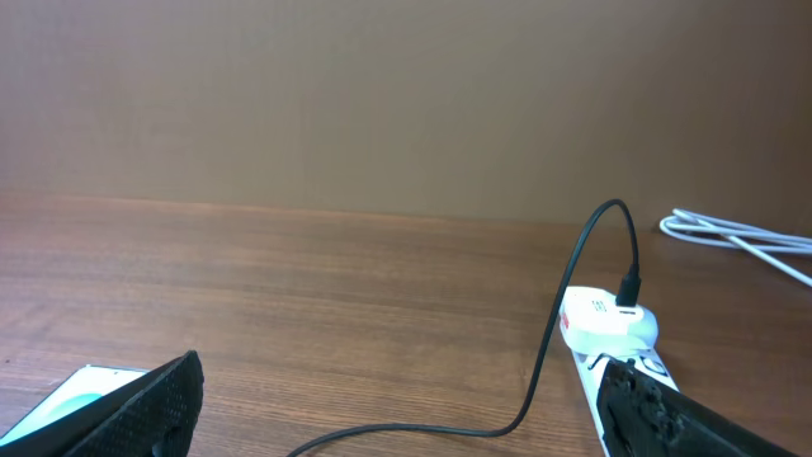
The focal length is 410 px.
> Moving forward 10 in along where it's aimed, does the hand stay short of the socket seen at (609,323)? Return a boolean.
False
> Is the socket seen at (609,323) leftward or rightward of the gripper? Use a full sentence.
The socket seen at (609,323) lies to the gripper's right.
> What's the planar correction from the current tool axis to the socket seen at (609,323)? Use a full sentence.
The in-plane displacement from the gripper axis to the socket seen at (609,323) amounts to 6.4 in to the right and 5.2 in down.
